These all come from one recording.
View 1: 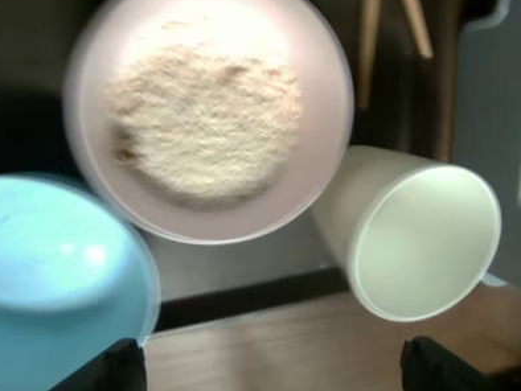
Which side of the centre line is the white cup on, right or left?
right
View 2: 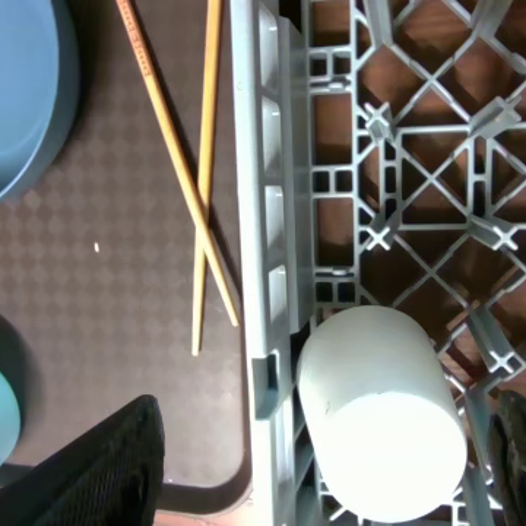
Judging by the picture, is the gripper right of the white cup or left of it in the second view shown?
left
